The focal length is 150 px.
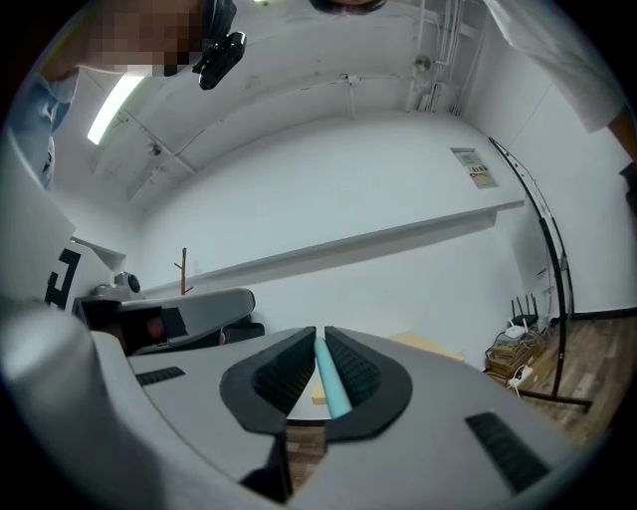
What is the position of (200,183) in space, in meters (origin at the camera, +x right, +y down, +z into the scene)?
(-1.552, -0.900, 1.556)

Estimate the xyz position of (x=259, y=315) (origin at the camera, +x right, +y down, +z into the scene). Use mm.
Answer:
(-504, 521, 1152)

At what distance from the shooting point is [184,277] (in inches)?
41.36

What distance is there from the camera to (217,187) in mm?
1447

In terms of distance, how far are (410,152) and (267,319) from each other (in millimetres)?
1998

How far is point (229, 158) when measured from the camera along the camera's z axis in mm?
1571

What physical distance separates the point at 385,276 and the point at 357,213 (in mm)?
516

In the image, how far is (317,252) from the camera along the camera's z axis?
1204 millimetres

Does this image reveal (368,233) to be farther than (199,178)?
No

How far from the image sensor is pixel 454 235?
105.1 cm

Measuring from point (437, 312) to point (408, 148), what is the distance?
4.930ft

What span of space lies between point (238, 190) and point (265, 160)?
0.434m

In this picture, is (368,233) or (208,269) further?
(208,269)

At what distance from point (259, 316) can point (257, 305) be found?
0.306ft

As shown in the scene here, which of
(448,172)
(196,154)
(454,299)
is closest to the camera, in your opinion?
(454,299)

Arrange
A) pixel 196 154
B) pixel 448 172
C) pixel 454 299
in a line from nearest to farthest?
pixel 454 299 < pixel 448 172 < pixel 196 154

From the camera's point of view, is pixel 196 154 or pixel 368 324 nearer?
pixel 368 324

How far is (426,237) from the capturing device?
1.093 meters

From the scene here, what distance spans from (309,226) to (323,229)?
0.384ft

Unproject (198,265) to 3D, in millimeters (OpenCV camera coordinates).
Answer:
(-1153, 121, 1203)

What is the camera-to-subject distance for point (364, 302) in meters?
1.051

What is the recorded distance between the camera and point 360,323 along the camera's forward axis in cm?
101.8

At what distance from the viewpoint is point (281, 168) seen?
133.8 cm
